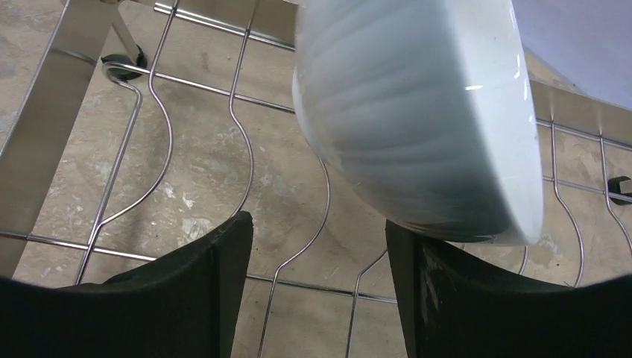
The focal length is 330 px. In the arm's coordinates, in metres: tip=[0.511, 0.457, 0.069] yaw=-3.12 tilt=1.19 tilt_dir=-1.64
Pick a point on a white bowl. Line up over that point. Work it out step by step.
White bowl: pixel (411, 91)
Going straight down, the gripper lands at: (318, 217)
Error right in the picture: about 0.001 m
Error up in the picture: about 0.010 m
Picture right, in the arm's axes = (cos(yaw), sin(yaw)) = (cos(-3.12), sin(-3.12)) = (-1.000, -0.022)
Picture up, in the arm's axes = (-sin(yaw), cos(yaw)) = (0.022, -1.000)
Move = error right * picture right + error up * picture up = 0.001 * (-1.000, -0.022) + 0.010 * (0.022, -1.000) = (-0.001, -0.010) m
Goal = tip + move = (0.511, 0.457) + (-0.001, -0.010) = (0.510, 0.447) m
Length of the move = sqrt((-0.001)^2 + (-0.010)^2) = 0.010 m
Lined up before moving (within 0.02 m)? 0.010 < 0.02, so yes
